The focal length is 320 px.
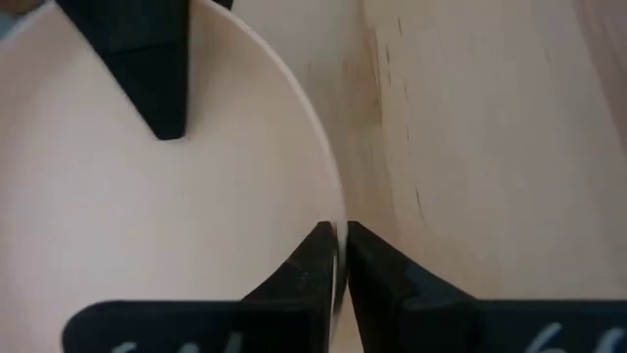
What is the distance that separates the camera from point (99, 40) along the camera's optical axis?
0.362 feet

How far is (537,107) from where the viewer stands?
17.2 centimetres

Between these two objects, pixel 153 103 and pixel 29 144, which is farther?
pixel 29 144

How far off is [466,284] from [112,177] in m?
0.183

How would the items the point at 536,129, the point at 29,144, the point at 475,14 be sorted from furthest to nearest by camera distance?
the point at 475,14 > the point at 536,129 > the point at 29,144

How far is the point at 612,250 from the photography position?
5.78 inches

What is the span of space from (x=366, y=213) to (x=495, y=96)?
0.328ft

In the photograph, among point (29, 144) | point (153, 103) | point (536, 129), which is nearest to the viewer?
point (153, 103)

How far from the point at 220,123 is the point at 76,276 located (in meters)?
0.100

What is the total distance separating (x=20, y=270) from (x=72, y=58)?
0.329 ft

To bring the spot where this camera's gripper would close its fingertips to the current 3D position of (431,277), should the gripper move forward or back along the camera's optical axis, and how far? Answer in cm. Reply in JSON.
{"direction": "back", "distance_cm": 4.3}

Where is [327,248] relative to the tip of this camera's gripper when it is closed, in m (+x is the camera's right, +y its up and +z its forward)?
(-0.007, 0.000, -0.026)

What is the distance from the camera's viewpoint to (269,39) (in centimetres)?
25.3

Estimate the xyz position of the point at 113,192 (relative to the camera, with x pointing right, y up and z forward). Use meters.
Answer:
(-0.093, -0.007, 0.147)

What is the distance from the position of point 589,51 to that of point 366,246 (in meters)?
0.181

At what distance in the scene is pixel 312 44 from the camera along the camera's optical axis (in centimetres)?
23.7

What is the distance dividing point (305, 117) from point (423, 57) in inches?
4.97

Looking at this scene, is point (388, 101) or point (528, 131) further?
point (388, 101)

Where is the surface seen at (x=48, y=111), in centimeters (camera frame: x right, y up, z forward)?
(-12.2, 3.1, 14.5)

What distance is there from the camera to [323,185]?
0.377 ft

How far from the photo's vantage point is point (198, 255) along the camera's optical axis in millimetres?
136

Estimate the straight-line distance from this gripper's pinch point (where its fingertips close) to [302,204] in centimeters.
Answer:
1.9

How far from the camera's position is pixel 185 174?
0.138 metres

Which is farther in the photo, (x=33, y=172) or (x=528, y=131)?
(x=528, y=131)

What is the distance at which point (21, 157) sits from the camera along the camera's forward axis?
0.479ft

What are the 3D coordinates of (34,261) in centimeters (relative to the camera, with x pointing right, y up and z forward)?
(-13.0, -3.9, 14.7)

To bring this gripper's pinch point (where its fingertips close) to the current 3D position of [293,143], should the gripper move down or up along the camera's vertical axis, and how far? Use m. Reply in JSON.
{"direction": "up", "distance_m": 0.032}
